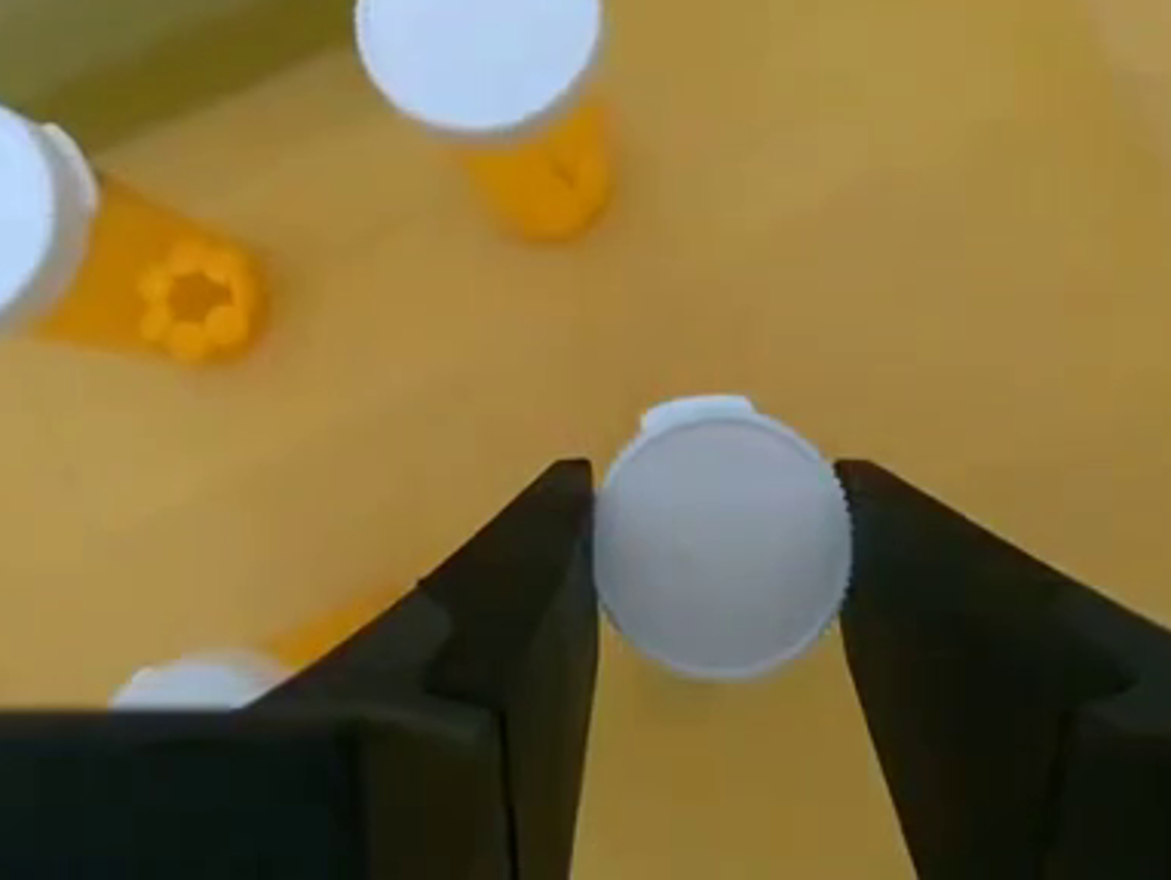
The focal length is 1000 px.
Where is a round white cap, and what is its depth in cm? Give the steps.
Pixel: (715, 538)
Edges: (724, 397), (724, 679)
Size in the image = 679 - 397 = 282 px
True size ≈ 2.7 cm
Distance = focal length × true size / size in the image = 1000 × 2.7 / 282 = 9.6 cm
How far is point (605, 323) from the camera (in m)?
0.161
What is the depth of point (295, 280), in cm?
16.3
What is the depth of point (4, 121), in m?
0.101
